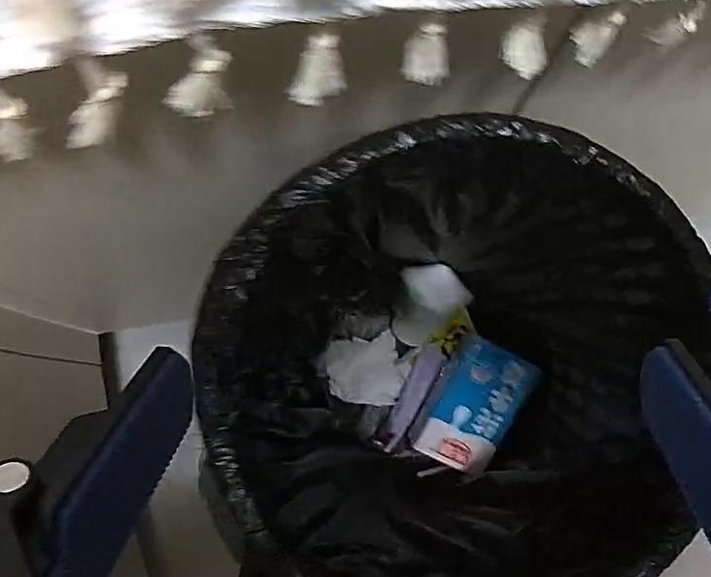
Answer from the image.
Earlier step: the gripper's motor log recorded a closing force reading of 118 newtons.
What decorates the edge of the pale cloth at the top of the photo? a row of tassels
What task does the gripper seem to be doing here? throwing away trash
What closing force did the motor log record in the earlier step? The motor log recorded a closing force of 118 newtons.
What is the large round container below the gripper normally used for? It is used for collecting rubbish until it is thrown out.
depth of the black-lined trash bin at (225,298)
Measure in cm. 26.9
